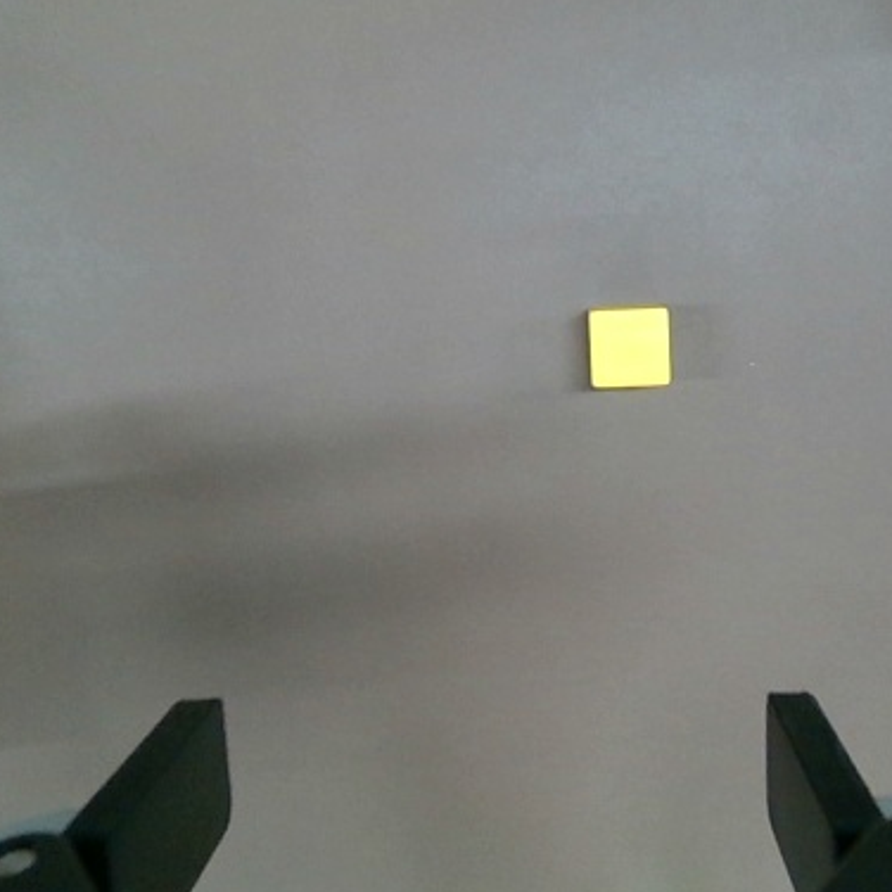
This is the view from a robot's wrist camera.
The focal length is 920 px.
* **the yellow block width estimate:** 5.0 centimetres
* **range to the yellow block:** 60.2 centimetres
